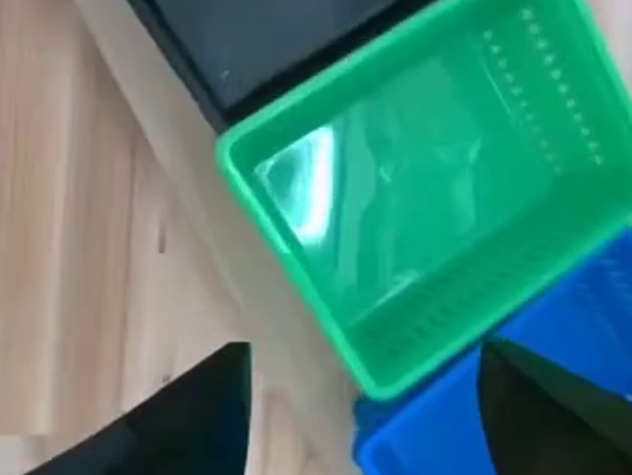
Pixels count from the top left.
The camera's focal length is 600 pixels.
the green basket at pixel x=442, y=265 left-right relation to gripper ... Right
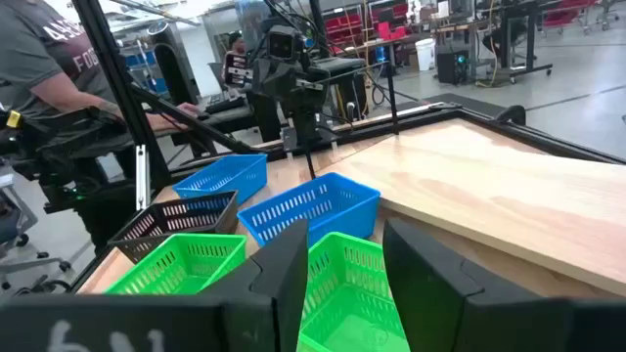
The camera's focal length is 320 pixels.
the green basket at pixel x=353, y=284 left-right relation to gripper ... Right
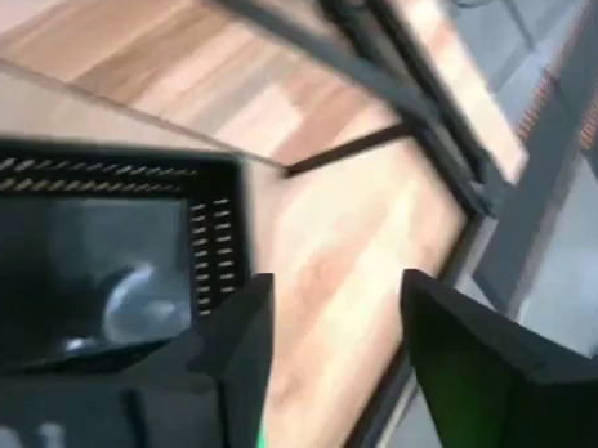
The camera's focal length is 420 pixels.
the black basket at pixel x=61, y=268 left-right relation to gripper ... Left
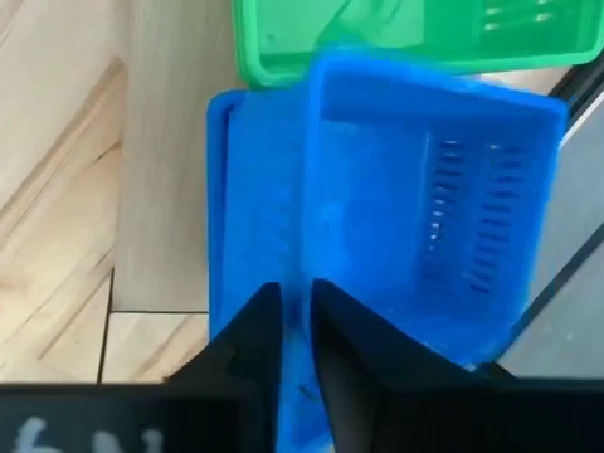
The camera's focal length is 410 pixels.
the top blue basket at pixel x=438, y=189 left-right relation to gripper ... Right
